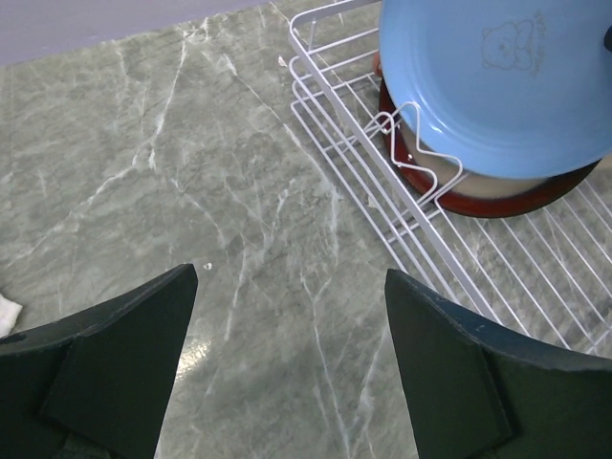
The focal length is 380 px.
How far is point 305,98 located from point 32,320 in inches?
13.09

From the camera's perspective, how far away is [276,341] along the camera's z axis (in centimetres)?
32.4

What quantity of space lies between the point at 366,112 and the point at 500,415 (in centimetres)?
40.5

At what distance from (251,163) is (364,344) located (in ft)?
0.68

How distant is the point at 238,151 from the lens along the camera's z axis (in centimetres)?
38.1

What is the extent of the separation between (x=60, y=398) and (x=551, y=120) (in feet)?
1.09

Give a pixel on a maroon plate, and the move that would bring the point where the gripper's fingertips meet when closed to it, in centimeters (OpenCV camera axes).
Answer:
(497, 196), offset (18.4, -5.0, 19.5)

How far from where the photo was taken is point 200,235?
1.127ft

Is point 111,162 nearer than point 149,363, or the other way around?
point 149,363

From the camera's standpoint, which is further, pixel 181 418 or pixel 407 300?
pixel 181 418

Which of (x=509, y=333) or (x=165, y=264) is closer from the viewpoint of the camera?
(x=509, y=333)

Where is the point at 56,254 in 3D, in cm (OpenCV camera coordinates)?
(-21.0, 1.9, 31.4)

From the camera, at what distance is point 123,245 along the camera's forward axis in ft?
1.07

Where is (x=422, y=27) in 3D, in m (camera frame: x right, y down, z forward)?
(0.098, -0.172, 0.311)

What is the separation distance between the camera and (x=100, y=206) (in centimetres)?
33.5

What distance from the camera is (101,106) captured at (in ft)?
1.21

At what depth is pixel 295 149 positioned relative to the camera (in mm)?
395

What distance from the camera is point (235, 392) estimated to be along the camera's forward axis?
30.5 centimetres
